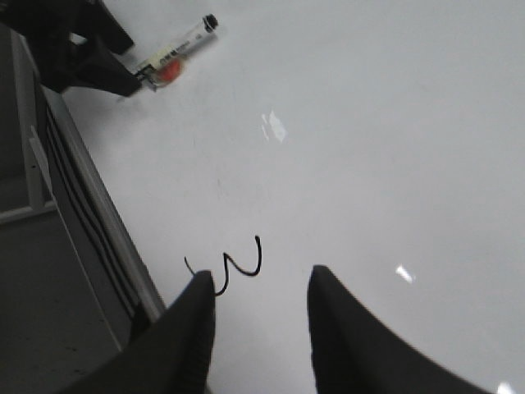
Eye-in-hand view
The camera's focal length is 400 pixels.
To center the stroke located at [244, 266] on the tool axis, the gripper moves 0.7 in left and 4.6 in down.
